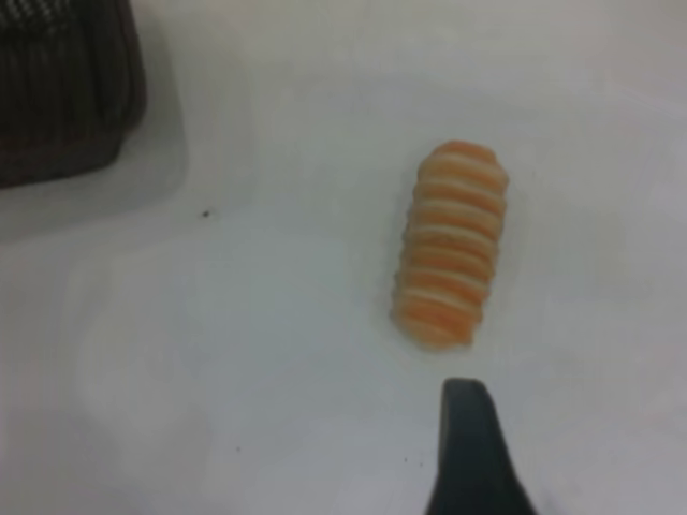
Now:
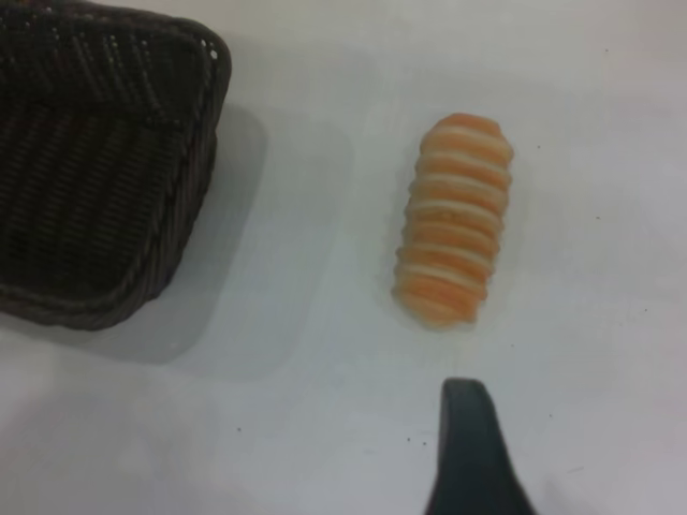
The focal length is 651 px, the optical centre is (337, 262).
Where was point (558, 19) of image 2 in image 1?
[552, 50]
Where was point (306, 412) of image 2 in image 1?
[305, 432]
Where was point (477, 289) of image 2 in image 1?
[472, 312]
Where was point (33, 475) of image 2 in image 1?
[36, 492]
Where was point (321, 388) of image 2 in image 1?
[320, 408]
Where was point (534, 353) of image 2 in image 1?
[528, 375]
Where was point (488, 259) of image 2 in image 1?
[484, 282]
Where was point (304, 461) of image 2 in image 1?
[303, 480]
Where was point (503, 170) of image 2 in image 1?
[499, 196]
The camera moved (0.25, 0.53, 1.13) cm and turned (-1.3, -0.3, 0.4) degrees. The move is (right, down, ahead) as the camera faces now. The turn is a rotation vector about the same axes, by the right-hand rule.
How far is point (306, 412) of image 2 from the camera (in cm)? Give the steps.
In image 1: (305, 432)
Lens distortion: small
Corrected for the turn = (305, 432) rotated by (1.3, 0.3, -0.4) degrees = (310, 416)
Disparity in x = 310 - 306 = 4 px, too small to triangulate
Estimated depth ≈ 41.5 cm
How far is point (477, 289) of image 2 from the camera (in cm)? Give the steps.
In image 1: (472, 312)
Lens distortion: small
Corrected for the turn = (472, 312) rotated by (1.3, 0.3, -0.4) degrees = (476, 296)
Disparity in y = 296 - 289 = 7 px, too small to triangulate
Estimated depth ≈ 40.0 cm
